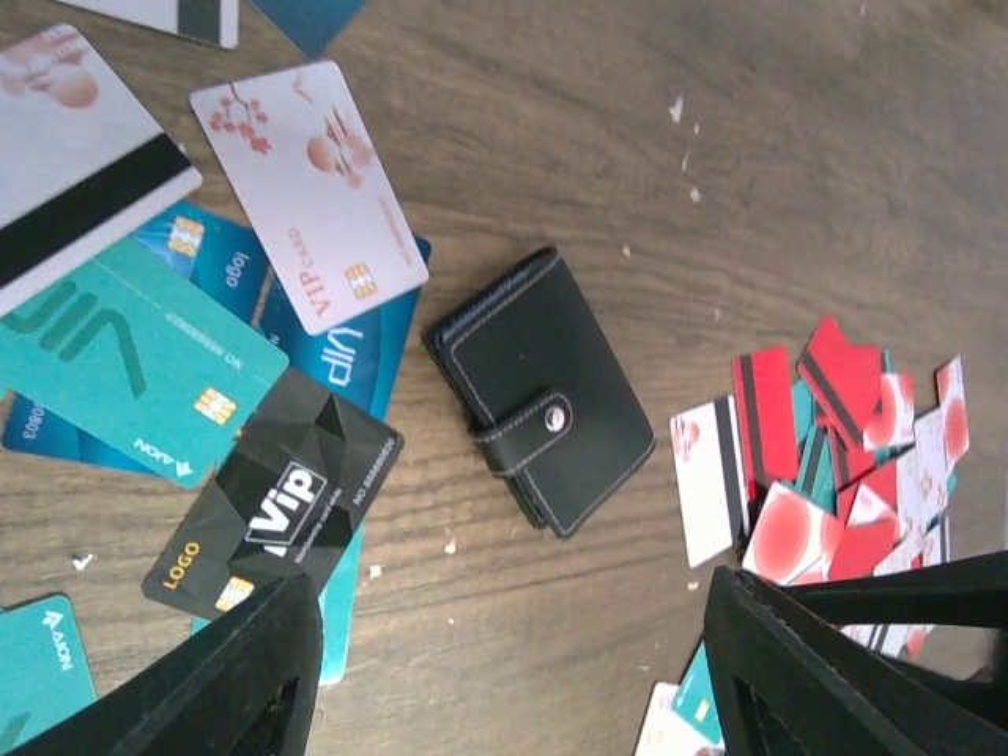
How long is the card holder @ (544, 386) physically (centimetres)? 10.8 cm.
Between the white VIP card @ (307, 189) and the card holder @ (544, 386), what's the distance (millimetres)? 116 mm.
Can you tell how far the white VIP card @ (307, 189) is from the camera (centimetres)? 21.6 cm.
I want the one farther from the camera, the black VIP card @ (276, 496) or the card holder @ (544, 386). The card holder.
